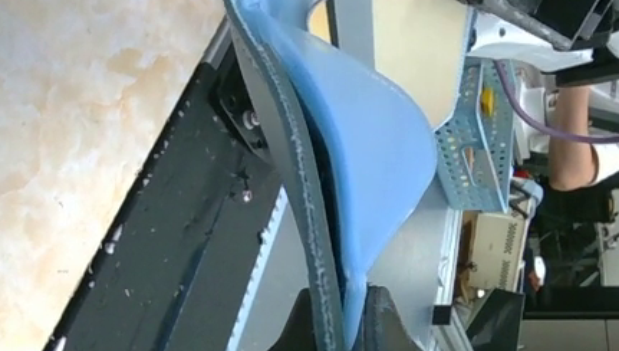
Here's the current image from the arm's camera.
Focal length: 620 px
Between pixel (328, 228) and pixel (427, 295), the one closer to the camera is pixel (328, 228).
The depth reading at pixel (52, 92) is 30.8 cm.
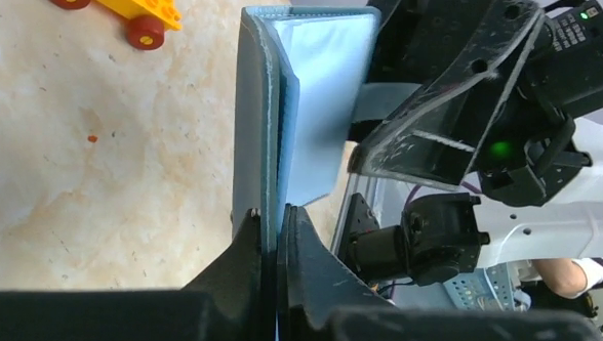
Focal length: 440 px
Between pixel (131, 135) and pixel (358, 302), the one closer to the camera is pixel (358, 302).
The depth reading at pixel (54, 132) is 25.6 cm.
